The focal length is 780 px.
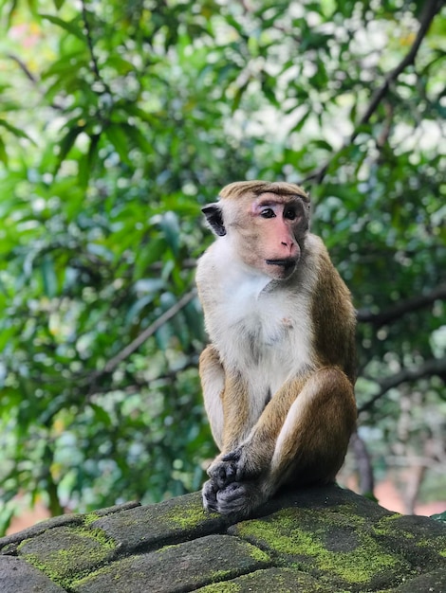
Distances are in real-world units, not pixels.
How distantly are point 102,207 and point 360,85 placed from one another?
1830mm

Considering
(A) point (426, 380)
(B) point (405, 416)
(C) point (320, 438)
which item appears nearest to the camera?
(C) point (320, 438)

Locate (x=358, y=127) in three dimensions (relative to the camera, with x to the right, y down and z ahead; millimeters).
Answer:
(694, -869, 3988)

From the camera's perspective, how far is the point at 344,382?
2580mm

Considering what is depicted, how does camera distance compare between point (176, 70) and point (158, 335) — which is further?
point (176, 70)

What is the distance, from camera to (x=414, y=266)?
5.01m

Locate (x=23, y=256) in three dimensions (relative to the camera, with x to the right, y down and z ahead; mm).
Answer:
(-1162, -235, 4520)

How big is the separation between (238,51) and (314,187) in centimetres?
114

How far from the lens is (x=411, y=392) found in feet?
19.0

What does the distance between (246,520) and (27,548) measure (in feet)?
2.16

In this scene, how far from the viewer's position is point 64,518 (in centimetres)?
238

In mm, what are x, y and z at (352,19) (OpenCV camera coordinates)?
(794, -1702, 4766)

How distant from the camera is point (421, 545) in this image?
2.12 meters

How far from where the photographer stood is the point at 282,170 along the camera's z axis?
4758mm

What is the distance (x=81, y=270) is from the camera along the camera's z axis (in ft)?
16.2

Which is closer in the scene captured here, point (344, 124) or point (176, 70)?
point (176, 70)

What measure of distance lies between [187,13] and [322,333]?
282 centimetres

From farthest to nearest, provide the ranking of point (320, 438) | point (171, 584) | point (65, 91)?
point (65, 91), point (320, 438), point (171, 584)

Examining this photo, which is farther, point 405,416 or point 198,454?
point 405,416

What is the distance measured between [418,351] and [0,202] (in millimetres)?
2862

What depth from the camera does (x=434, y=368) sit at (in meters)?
4.64

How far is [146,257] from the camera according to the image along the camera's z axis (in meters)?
3.93

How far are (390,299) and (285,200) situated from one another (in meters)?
2.50
